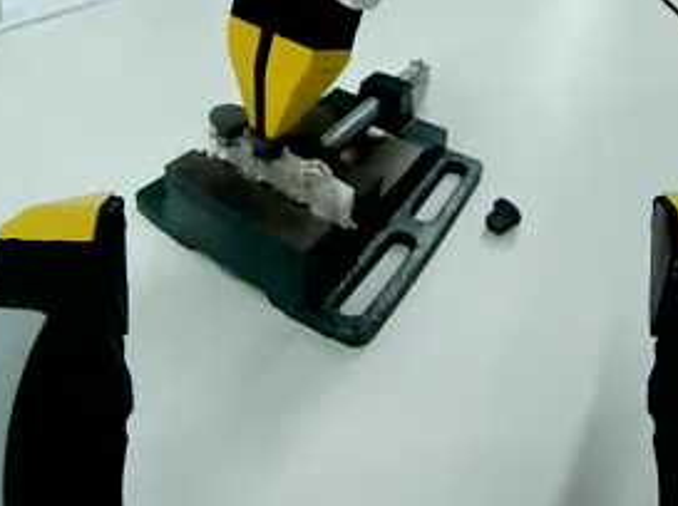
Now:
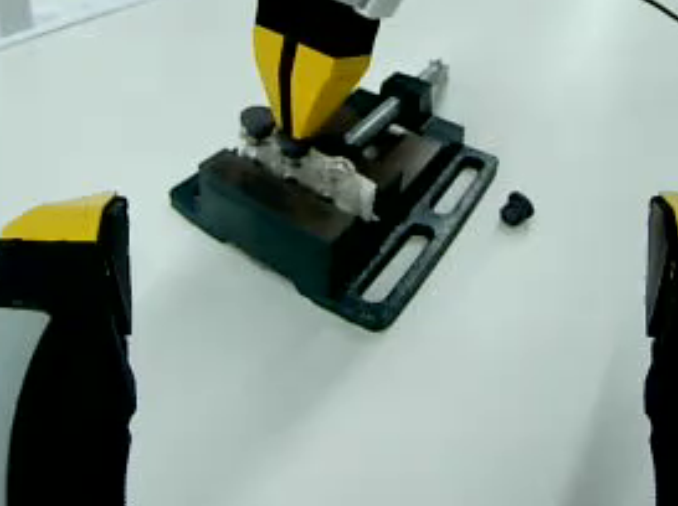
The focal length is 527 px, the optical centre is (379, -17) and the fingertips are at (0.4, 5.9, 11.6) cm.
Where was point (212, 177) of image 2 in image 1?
[179, 179]
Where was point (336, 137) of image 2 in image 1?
[311, 139]
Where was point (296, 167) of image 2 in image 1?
[269, 170]
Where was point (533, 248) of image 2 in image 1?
[520, 257]
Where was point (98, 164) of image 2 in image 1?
[62, 165]
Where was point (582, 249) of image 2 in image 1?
[570, 257]
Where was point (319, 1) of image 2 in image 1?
out of view
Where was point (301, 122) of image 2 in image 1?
[275, 120]
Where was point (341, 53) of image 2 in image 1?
[320, 45]
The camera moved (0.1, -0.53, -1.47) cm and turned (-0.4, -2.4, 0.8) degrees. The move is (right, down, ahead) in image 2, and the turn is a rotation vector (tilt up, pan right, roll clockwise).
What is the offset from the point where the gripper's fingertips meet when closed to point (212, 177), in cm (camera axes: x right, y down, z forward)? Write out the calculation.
Same point in image 1: (179, 179)
Lens distortion: too large to triangulate
Depth ≈ 22.5 cm
Right of the camera ≈ -7.8 cm
Down from the camera ≈ 9.1 cm
From the fingertips = (right, down, depth) - fingertips = (-7.8, 9.1, 22.5) - (0.4, 5.9, 11.6) = (-8.2, 3.2, 10.9) cm
Would closing now pinch that exact spot? no
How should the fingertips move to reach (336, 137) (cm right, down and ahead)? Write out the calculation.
Same point in image 1: (311, 139)
Lens distortion: small
Without the rotation = (311, 139) rotated by (0.4, 2.4, -0.8) degrees = (336, 135)
Parallax in y = 135 - 137 = -2 px, too small to triangulate
Depth ≈ 27.3 cm
Right of the camera ≈ -2.3 cm
Down from the camera ≈ 8.3 cm
From the fingertips = (right, down, depth) - fingertips = (-2.3, 8.3, 27.3) - (0.4, 5.9, 11.6) = (-2.7, 2.4, 15.7) cm
Would closing now pinch that exact spot? no
